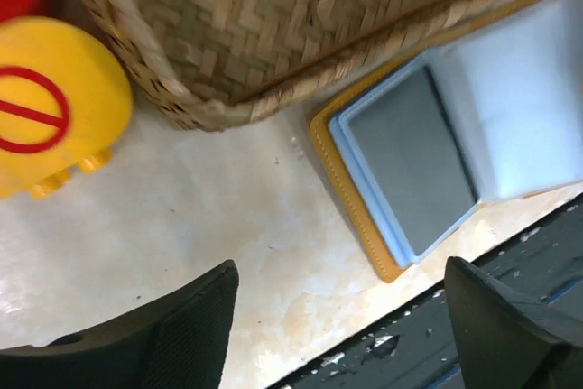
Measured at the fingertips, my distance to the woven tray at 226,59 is 9 cm.
